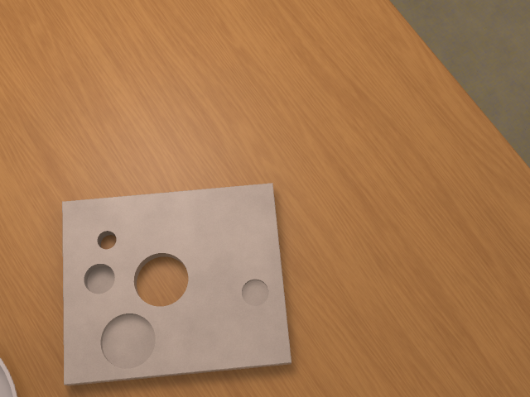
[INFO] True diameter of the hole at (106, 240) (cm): 1.6
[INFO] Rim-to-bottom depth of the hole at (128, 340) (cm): 0.6
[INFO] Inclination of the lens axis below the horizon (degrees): 72
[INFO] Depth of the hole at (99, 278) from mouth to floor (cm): 1.1
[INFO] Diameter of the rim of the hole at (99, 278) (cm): 2.6
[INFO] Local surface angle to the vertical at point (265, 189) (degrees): 90
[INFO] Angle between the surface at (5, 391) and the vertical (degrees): 57
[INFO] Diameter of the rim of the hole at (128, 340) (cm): 4.4
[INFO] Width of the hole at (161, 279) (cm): 4.5
